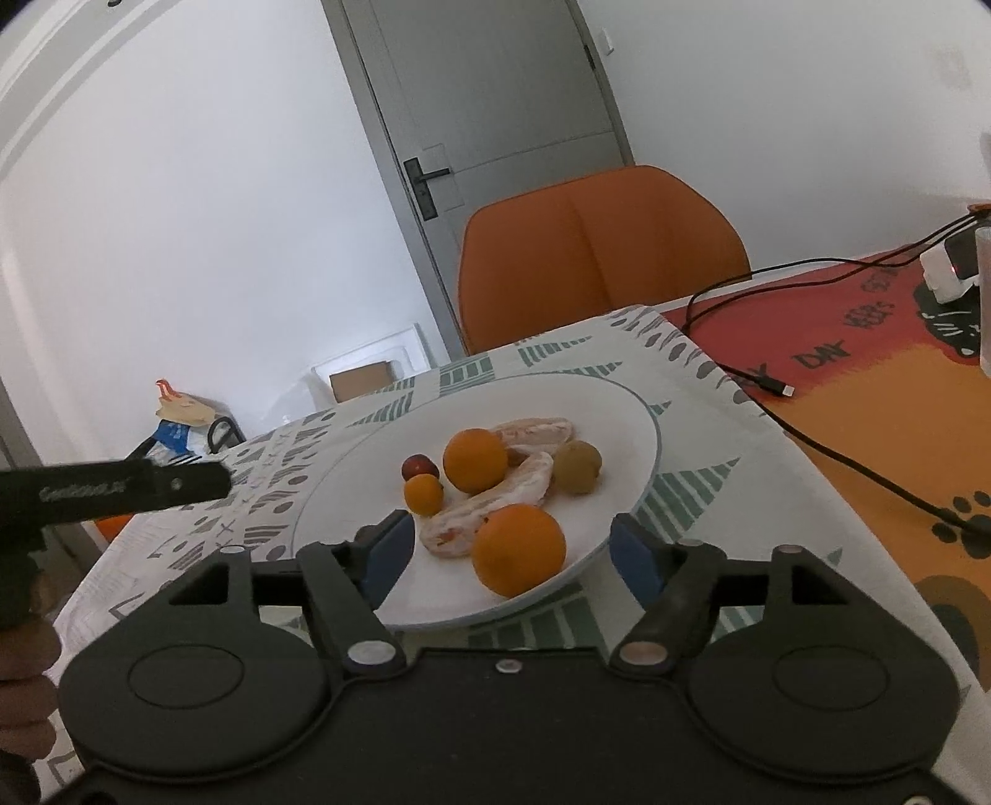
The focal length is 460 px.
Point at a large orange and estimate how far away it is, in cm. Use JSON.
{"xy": [519, 548], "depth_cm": 18.3}
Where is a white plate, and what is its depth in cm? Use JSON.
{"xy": [626, 422], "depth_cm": 24.6}
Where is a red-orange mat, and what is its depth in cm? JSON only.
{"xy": [868, 384], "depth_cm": 24.8}
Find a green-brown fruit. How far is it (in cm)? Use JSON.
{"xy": [576, 466], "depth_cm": 23.9}
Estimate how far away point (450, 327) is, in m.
1.718
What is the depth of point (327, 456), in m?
0.404
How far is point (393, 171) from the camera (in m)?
1.457
